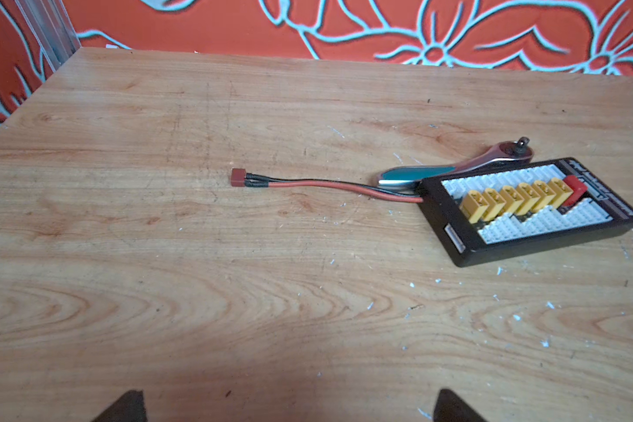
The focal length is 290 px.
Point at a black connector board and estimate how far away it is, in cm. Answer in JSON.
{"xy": [504, 236], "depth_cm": 19.5}
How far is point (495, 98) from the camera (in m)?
0.338
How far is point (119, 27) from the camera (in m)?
0.380
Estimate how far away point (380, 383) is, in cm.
15.6
